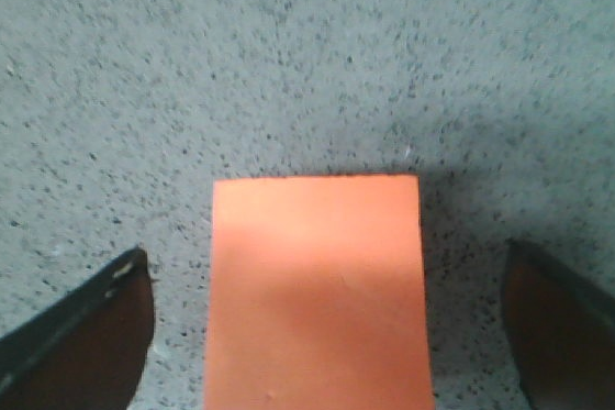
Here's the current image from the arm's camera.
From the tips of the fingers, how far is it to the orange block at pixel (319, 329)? Distance is 0.034 meters.
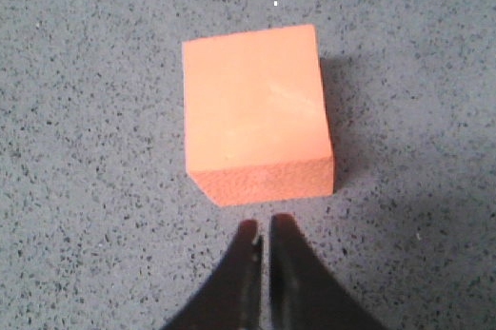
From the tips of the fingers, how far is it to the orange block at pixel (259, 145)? Distance is 0.074 meters.
